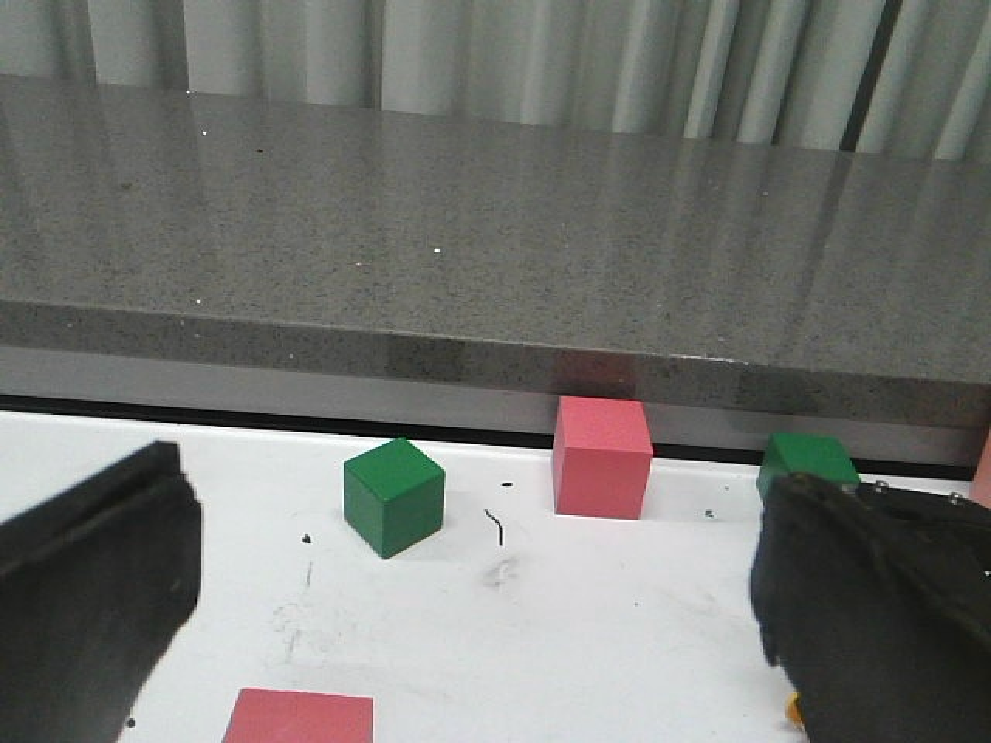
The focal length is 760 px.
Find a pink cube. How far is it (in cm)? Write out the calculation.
Position in the image: (604, 452)
Edge pixels: (598, 516), (606, 399)
Apparent span = √((606 − 598)² + (516 − 399)²) = 117 px
True span ≈ 8.2 cm
Depth = focal length × true span / apparent span = 760 × 8.2 / 117 = 53.3 cm
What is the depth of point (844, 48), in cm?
103.7
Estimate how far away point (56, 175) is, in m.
0.749
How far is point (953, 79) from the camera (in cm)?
107.0
